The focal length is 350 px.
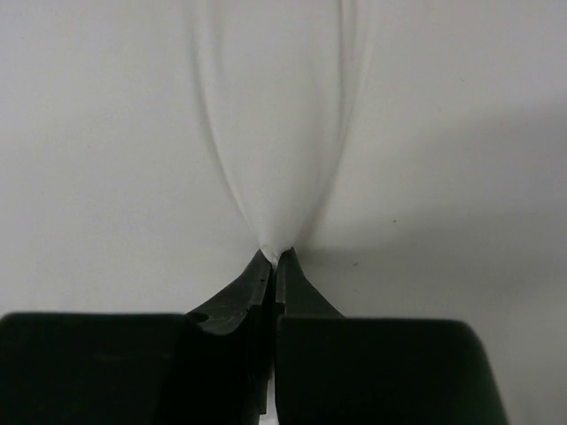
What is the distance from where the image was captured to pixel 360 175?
14.5 cm

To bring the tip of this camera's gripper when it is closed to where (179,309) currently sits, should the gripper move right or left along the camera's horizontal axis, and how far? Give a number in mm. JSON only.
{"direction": "left", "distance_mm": 46}

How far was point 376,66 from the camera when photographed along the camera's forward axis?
14.5cm

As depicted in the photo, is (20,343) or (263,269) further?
(263,269)

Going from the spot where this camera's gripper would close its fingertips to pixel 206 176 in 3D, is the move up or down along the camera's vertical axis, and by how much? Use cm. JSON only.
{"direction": "up", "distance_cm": 3.4}

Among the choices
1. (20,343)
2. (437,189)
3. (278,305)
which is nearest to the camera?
(20,343)

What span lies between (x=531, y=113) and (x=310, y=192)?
93 millimetres

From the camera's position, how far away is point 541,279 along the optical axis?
14.2cm

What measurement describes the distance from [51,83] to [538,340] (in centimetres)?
25.1

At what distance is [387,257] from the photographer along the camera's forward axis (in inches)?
5.78

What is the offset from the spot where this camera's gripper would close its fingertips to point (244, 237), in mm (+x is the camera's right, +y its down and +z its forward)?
(-16, -6, 11)

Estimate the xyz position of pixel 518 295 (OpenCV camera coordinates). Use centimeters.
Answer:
(9.5, 3.6, 14.4)

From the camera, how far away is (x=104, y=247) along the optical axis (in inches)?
6.50

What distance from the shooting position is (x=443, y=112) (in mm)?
140

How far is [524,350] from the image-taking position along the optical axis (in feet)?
0.481

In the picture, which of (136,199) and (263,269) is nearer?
(263,269)

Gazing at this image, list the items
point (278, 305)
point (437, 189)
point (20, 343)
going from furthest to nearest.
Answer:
point (437, 189), point (278, 305), point (20, 343)

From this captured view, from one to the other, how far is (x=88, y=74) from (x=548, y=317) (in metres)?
0.234

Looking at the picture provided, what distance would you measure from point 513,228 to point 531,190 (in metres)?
0.017

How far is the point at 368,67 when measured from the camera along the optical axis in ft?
0.476

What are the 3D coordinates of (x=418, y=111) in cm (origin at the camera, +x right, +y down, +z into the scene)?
(5.2, -4.1, 14.2)

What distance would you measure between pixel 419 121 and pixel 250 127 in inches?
2.84

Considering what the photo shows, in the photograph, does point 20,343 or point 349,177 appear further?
point 349,177

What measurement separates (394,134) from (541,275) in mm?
84

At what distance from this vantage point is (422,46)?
5.55 inches

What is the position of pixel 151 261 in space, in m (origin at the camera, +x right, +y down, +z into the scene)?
(-0.066, 0.024, 0.163)

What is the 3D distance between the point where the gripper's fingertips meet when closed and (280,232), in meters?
0.010
